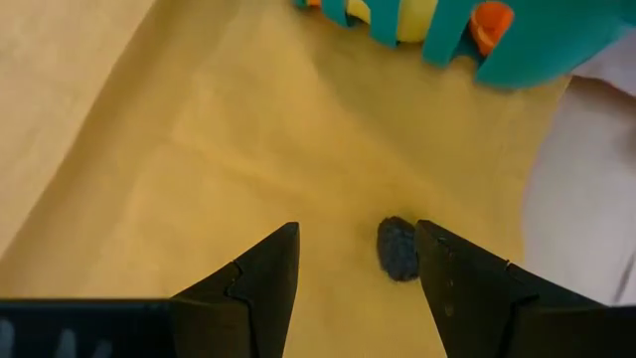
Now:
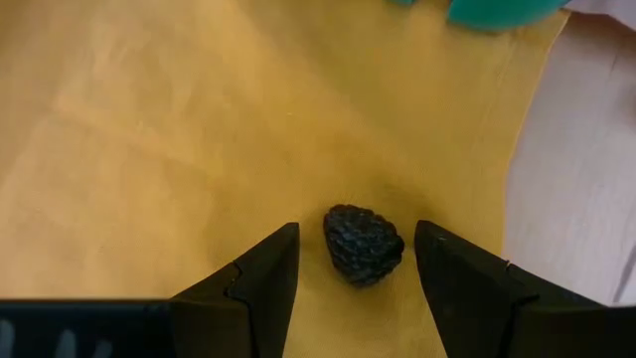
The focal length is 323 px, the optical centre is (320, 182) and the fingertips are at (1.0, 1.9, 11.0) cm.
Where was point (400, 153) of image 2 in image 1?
[433, 182]
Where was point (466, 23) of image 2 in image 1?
[488, 83]
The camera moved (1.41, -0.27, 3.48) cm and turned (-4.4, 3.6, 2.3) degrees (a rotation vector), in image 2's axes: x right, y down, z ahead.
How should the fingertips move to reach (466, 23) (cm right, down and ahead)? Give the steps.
Same point in image 1: (488, 83)
Lens distortion: small
Corrected for the turn = (488, 83) rotated by (4.4, -3.6, -2.3) degrees = (463, 52)
Shift in y = 52 - 23 = 29 px
Pixels from centre = 52 - 182 = -130 px
Depth = (focal length * move down - pixels from centre * move ahead) / shift = (323 * (-0.27) - (-130) * 3.48) / 29 = (-87.21 - (-452.4)) / 29 = 365.19 / 29 = 12.6 cm
Right of the camera = (x - centre x) * depth / focal length = (466 - 320) * 12.6 / 323 = 5.7 cm
Down from the camera = (y - centre y) * depth / focal length = (23 - 182) * 12.6 / 323 = -6.2 cm
Offset = (right, down, depth) - fingertips = (5.7, -6.2, 12.6) - (1.0, 1.9, 11.0) = (4.7, -8.1, 1.6) cm
Between the fingers? no
